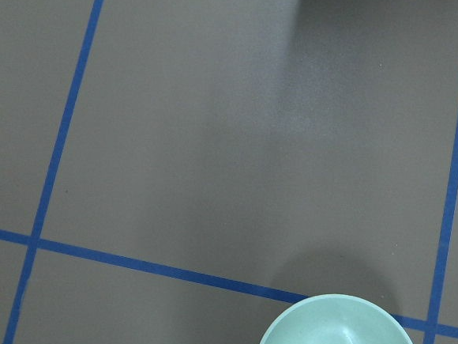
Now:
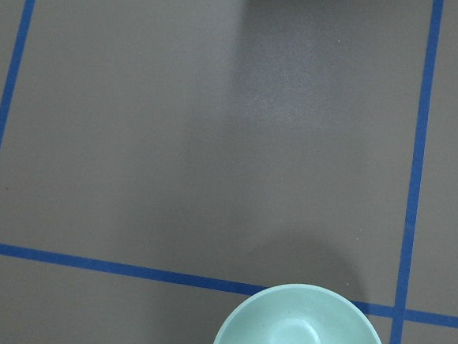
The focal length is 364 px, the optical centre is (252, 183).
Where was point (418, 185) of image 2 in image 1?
[454, 205]
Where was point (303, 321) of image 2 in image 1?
[339, 330]
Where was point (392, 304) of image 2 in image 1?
[425, 318]
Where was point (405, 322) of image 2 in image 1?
[437, 336]
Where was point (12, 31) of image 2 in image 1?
[76, 46]
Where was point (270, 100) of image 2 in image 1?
[313, 118]
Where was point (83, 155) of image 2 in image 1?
[137, 164]
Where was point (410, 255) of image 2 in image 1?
[443, 272]
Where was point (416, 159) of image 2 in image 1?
[452, 180]
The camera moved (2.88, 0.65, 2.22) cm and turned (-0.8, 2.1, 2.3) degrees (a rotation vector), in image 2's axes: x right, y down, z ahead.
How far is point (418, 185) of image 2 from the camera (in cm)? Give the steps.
Match in image 1: (454, 205)
Lens distortion: small
Corrected for the turn = (454, 205) rotated by (0.8, -2.1, -2.3) degrees = (437, 192)
Disparity in x = 437 − 418 = 19 px
Pixels from centre = 437 − 252 = 185 px
Depth = (focal length × move right − pixels from centre × move ahead) ÷ disparity = (364 × 2.88 − 185 × 2.22) ÷ 19 = (1048.32 − 410.7) ÷ 19 = 637.62 ÷ 19 = 33.6 cm
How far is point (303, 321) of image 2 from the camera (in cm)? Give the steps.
Match in image 1: (339, 330)
Lens distortion: small
Corrected for the turn = (339, 330) rotated by (0.8, -2.1, -2.3) degrees = (330, 320)
Disparity in x = 330 − 303 = 27 px
Pixels from centre = 330 − 252 = 78 px
Depth = (focal length × move right − pixels from centre × move ahead) ÷ disparity = (364 × 2.88 − 78 × 2.22) ÷ 27 = (1048.32 − 173.16) ÷ 27 = 875.16 ÷ 27 = 32.4 cm
